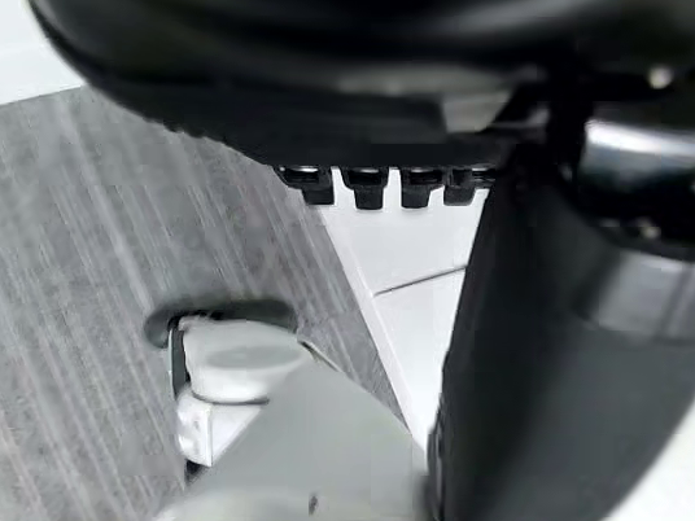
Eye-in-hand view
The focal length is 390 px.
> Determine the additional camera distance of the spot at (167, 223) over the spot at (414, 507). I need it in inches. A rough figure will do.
18
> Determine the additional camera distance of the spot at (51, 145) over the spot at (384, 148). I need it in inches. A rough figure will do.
20
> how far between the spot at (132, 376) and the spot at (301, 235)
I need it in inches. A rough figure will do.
12
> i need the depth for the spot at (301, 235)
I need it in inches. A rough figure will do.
24
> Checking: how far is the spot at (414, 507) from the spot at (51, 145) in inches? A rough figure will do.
25
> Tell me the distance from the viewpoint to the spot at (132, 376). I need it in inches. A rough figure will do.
22
